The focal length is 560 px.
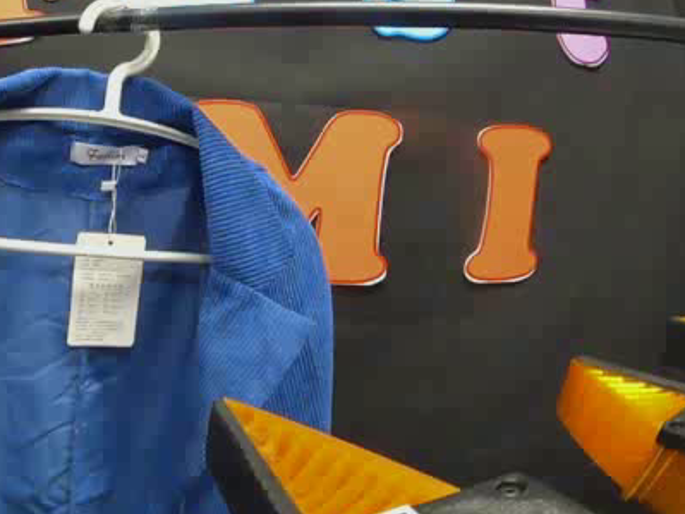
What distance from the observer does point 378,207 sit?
89.1 cm

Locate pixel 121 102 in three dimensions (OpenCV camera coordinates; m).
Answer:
(-0.146, -0.118, 0.333)

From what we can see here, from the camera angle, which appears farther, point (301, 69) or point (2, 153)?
point (301, 69)

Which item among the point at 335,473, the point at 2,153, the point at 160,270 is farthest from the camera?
the point at 160,270

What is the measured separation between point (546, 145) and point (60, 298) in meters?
0.873

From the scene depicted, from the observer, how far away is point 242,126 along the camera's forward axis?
80.3 centimetres

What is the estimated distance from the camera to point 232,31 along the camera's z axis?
79.1cm

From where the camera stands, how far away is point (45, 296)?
0.352 meters

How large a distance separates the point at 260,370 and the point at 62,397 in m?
0.164

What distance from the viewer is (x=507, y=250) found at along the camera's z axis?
96.9 centimetres

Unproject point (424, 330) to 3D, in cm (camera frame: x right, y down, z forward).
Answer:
(15.2, 14.6, 95.8)

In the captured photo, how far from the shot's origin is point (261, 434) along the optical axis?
0.149 metres

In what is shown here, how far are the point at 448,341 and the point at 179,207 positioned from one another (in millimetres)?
694

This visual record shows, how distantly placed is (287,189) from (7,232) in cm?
55.2

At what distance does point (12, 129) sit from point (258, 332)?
0.723 ft

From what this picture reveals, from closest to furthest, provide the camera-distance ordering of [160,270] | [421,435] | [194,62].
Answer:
[160,270]
[194,62]
[421,435]

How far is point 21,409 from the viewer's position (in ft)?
1.201

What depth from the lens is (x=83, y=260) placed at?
1.157 ft

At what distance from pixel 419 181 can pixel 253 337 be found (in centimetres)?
61.2

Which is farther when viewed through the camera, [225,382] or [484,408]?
[484,408]

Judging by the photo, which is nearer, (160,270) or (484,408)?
(160,270)

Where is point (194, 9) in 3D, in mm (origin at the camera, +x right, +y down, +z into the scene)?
(-90, -187, 324)

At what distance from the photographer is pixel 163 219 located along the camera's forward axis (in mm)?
386
